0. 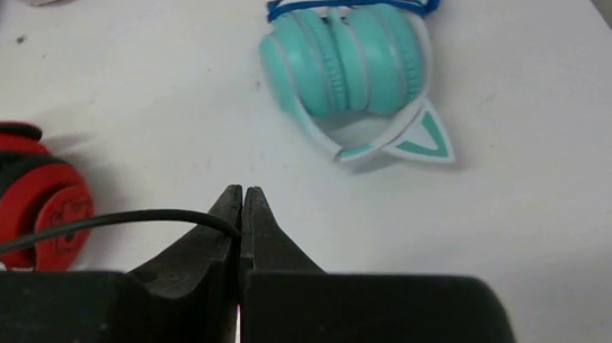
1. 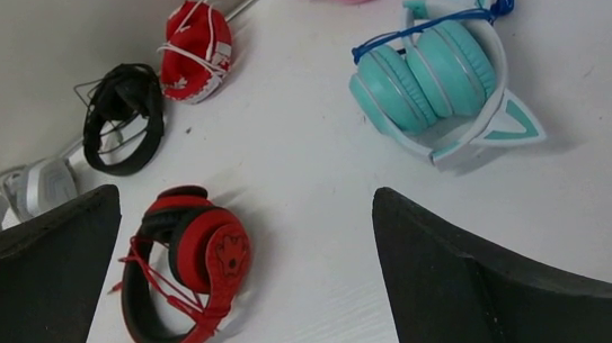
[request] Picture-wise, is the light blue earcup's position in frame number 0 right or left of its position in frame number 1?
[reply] Left
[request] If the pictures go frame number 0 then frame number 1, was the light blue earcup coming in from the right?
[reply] No
